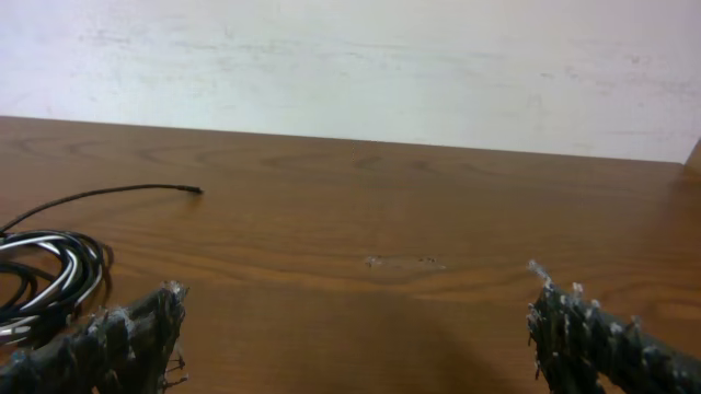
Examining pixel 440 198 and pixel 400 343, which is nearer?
pixel 400 343

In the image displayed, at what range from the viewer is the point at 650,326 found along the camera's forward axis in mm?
304

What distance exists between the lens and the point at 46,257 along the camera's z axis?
339 millimetres

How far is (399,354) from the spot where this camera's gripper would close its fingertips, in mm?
201

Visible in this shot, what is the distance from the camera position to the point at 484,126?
23.36 inches

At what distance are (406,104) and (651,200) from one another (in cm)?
37.2

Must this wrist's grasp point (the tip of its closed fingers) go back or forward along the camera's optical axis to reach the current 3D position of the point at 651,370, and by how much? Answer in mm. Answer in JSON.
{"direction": "back", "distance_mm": 37}

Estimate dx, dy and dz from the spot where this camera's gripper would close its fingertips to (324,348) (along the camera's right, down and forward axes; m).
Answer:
(-0.017, 0.083, 0.178)

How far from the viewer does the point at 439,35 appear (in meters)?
0.525

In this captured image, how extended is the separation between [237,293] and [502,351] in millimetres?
225

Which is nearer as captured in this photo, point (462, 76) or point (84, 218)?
point (84, 218)

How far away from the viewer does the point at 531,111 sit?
57.6 centimetres

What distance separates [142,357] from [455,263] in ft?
1.051

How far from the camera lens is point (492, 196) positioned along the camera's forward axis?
0.480m

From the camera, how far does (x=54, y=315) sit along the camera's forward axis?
27.2 centimetres

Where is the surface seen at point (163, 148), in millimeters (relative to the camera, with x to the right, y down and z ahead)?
(-287, -74, 555)

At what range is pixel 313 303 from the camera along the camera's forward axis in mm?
309

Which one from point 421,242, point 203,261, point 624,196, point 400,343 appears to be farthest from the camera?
point 624,196

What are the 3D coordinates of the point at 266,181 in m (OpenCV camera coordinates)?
(-0.110, -0.019, 0.485)

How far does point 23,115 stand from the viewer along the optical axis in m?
0.628

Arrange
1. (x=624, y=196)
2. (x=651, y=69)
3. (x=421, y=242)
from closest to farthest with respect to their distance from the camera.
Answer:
1. (x=421, y=242)
2. (x=624, y=196)
3. (x=651, y=69)

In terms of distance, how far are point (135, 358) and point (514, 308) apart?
0.311 metres

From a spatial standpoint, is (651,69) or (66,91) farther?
(66,91)

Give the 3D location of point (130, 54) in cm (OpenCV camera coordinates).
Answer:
(-34.5, -22.5, 56.1)

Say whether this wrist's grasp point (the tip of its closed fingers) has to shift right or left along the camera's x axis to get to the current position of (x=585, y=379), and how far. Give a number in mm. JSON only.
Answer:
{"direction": "right", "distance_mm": 50}

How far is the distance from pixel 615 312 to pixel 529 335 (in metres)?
0.094

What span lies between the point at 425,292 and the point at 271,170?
0.942 feet
